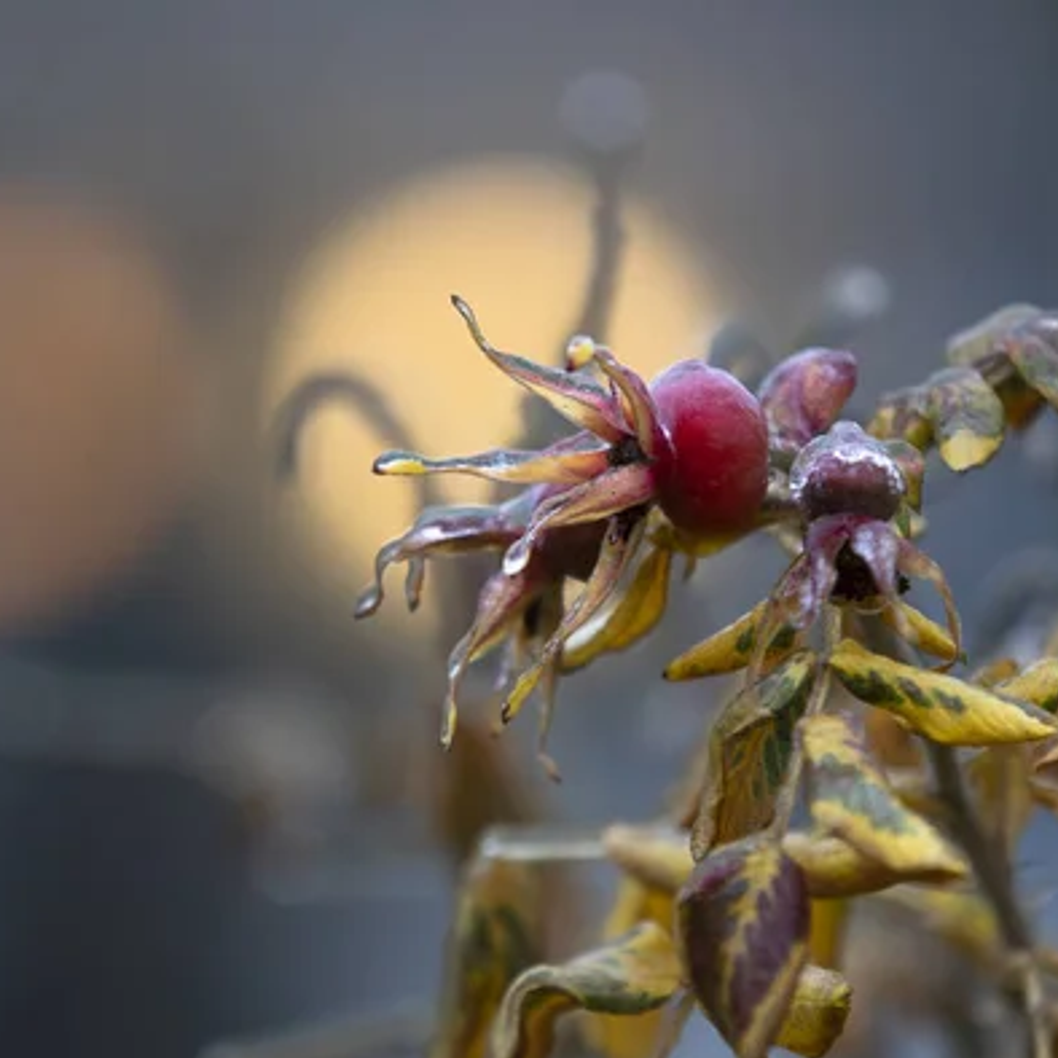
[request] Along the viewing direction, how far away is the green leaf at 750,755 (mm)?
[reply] 226 millimeters
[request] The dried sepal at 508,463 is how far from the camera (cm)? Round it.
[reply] 23 centimeters
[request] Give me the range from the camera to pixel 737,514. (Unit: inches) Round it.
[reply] 9 inches
